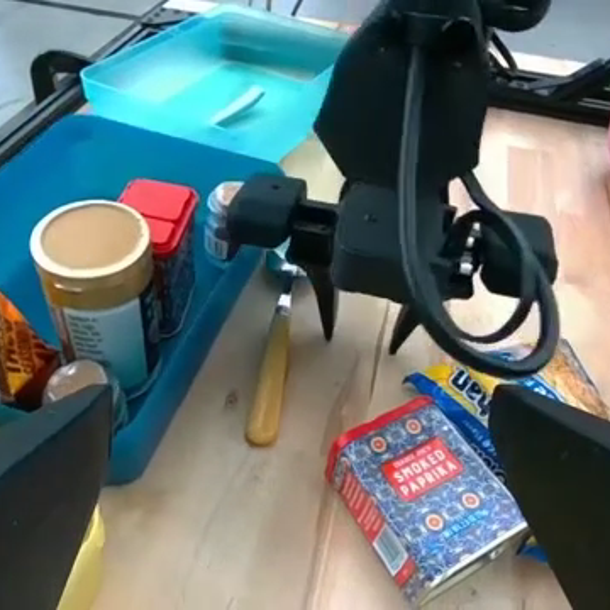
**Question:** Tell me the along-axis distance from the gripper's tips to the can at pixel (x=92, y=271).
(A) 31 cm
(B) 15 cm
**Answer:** (B)

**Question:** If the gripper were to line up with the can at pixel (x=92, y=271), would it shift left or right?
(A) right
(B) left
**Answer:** (B)

